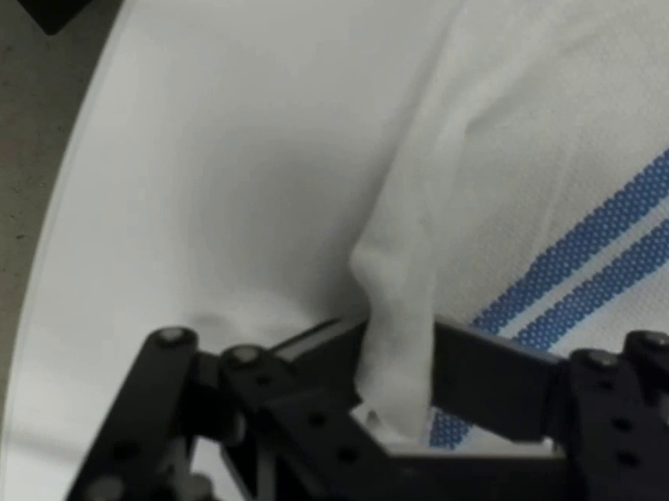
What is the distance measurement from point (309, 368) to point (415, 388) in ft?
0.091

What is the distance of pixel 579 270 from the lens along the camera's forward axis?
154 millimetres

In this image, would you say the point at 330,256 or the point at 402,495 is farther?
the point at 330,256

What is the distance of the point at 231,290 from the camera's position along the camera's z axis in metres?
0.149

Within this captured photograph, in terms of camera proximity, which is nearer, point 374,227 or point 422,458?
point 422,458

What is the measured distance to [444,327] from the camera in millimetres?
139

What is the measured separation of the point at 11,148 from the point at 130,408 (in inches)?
34.23

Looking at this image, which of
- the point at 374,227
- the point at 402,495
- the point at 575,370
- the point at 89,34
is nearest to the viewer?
the point at 402,495

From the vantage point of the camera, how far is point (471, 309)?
156 millimetres

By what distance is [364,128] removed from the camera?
0.461 ft

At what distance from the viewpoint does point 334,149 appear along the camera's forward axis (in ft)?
0.463

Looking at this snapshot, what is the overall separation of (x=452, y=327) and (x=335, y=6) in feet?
0.261

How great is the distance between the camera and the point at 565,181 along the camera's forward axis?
0.479 feet

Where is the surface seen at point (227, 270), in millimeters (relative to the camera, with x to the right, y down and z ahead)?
(-28, 5, 147)

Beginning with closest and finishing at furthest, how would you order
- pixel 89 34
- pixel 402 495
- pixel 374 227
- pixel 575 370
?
pixel 402 495
pixel 575 370
pixel 374 227
pixel 89 34

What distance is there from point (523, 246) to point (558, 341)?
0.099 feet

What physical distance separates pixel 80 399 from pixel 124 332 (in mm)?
25

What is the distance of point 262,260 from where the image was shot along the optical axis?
0.484 ft

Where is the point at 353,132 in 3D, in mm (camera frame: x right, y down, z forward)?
(5, -29, 141)

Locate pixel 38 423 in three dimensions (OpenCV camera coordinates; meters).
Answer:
(-0.085, 0.050, 0.155)

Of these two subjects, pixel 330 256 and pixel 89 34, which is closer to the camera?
pixel 330 256

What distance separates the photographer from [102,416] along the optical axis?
157mm
